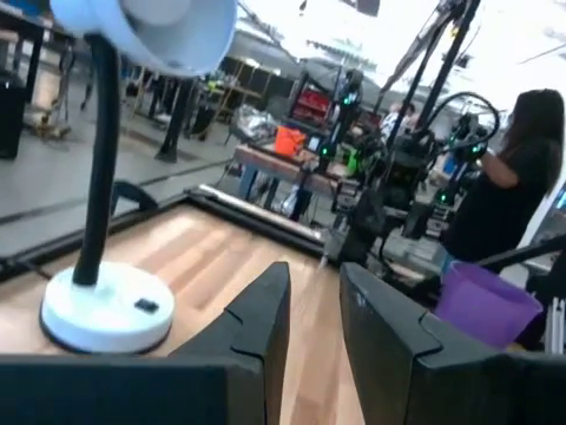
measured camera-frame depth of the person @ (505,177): 1.672 m
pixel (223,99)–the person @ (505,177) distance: 4.232 m
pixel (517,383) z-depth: 0.037 m
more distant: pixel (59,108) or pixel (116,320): Pixel (59,108)
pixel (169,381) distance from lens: 0.035 m
